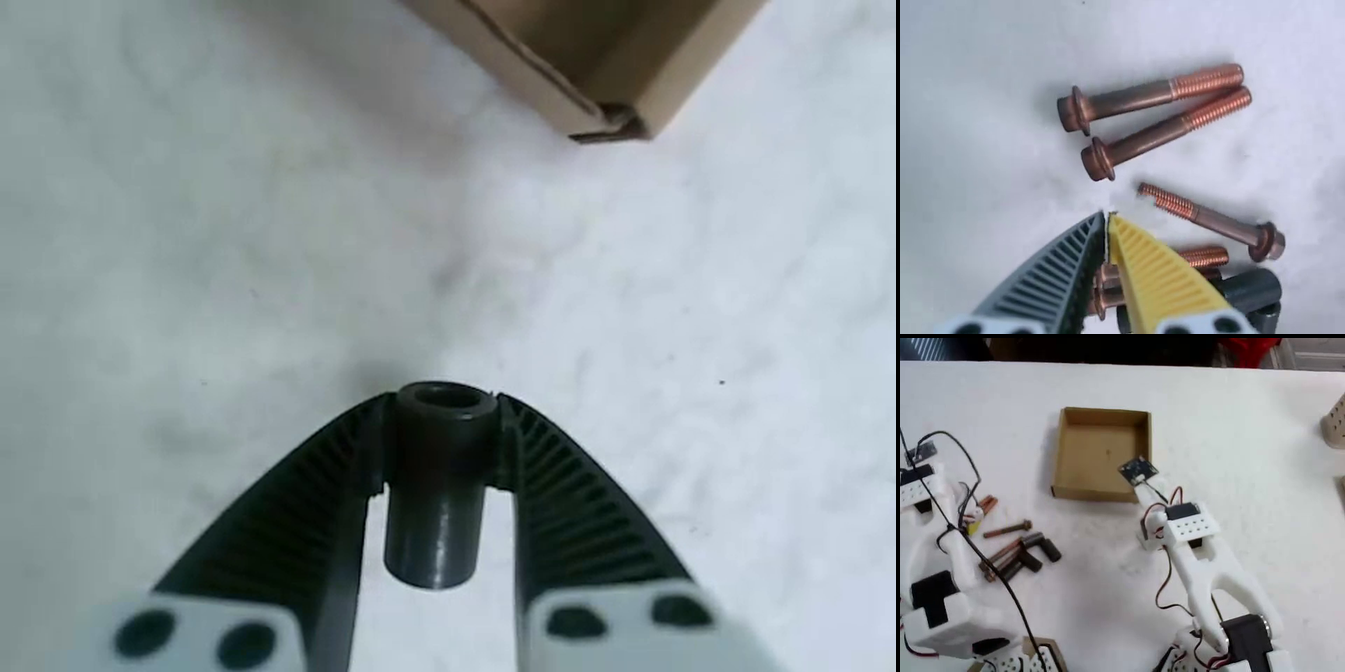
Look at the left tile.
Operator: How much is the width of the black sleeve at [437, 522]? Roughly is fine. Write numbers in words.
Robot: two centimetres
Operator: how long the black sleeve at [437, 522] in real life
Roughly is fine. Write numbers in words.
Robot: four centimetres
